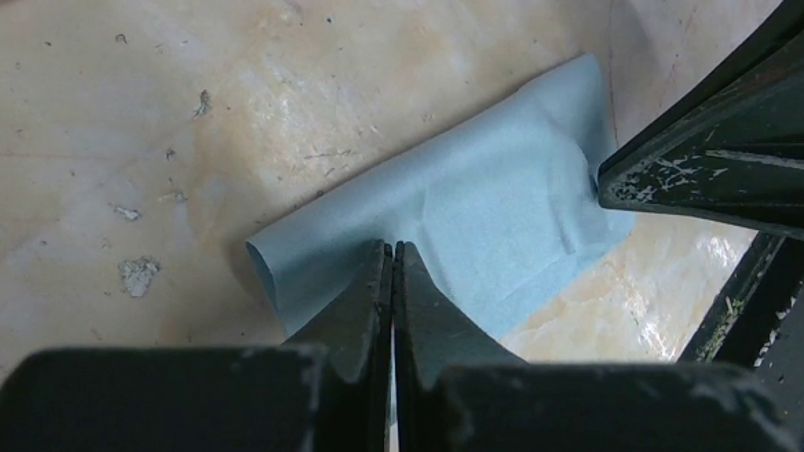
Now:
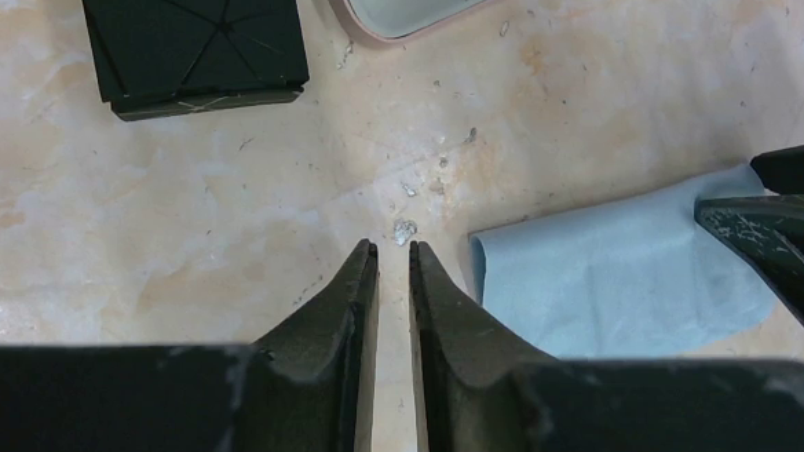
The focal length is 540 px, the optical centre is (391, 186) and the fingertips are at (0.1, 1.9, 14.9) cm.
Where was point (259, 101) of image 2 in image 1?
out of view
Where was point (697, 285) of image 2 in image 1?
[557, 207]
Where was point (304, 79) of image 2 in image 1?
out of view
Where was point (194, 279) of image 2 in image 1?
out of view
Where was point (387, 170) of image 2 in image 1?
[79, 193]
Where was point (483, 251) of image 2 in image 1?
[263, 258]
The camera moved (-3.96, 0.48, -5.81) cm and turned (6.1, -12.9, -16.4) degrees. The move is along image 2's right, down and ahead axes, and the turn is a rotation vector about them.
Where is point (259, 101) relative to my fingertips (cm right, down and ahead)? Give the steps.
Same point in image 1: out of view, so can't triangulate
Depth by eye ~ 16.5 cm
Right of the camera = (x - centre x) * depth / focal length = (259 - 391) * 16.5 / 540 = -4.0 cm
Down from the camera = (y - centre y) * depth / focal length = (101 - 186) * 16.5 / 540 = -2.6 cm
From the fingertips = (right, down, depth) - fingertips = (-4.0, -2.6, 16.5) - (0.1, 1.9, 14.9) = (-4.1, -4.5, 1.6) cm
Between the fingers? no
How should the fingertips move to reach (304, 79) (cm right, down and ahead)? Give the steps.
Same point in image 1: out of view, so can't triangulate
Depth by eye ~ 14.8 cm
Right of the camera = (x - centre x) * depth / focal length = (304 - 391) * 14.8 / 540 = -2.4 cm
Down from the camera = (y - centre y) * depth / focal length = (79 - 186) * 14.8 / 540 = -2.9 cm
From the fingertips = (right, down, depth) - fingertips = (-2.4, -2.9, 14.8) - (0.1, 1.9, 14.9) = (-2.5, -4.8, -0.1) cm
Between the fingers? no
